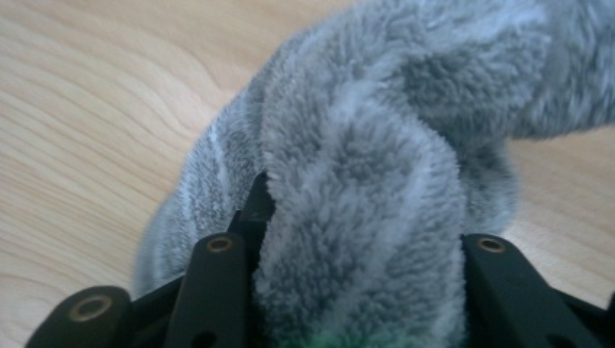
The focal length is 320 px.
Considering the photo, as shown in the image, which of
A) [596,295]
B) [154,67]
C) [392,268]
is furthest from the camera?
[154,67]

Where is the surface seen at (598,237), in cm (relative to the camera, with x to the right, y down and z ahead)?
(11.9, 2.5, 12.7)

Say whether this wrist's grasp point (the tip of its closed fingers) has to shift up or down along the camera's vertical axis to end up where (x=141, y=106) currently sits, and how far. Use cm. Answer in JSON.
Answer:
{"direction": "up", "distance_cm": 4.0}

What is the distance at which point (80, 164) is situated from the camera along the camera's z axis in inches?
5.54

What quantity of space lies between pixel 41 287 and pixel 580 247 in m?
0.219

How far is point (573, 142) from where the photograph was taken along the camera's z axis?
0.453 feet

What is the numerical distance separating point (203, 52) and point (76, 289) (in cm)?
11.9

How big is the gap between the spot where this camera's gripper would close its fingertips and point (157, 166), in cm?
8.1

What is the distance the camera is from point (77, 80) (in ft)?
0.501

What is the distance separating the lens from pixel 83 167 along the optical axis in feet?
0.461

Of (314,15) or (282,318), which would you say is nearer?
(282,318)

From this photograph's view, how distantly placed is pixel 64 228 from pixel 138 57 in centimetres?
8.7

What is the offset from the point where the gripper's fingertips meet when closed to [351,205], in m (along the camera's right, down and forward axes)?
(0.001, -0.002, -0.046)

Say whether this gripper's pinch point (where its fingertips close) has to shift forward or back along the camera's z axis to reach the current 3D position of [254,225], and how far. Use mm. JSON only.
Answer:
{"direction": "back", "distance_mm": 34}

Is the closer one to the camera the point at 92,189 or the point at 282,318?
the point at 282,318

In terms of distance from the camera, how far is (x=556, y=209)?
130 mm

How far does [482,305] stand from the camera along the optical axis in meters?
0.061

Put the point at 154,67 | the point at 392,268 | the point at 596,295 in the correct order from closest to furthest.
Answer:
the point at 392,268
the point at 596,295
the point at 154,67

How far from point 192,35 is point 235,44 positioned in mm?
23

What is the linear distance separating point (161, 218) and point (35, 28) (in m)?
0.132

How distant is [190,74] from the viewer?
0.152 metres

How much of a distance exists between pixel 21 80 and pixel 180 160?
9.4 cm

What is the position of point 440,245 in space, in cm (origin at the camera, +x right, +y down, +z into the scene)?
(2.8, 1.5, 6.5)

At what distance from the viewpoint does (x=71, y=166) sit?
0.461 feet

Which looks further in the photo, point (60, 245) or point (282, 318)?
point (60, 245)

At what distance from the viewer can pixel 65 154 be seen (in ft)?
0.467

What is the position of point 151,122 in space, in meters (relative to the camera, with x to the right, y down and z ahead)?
(-0.072, -0.024, 0.146)
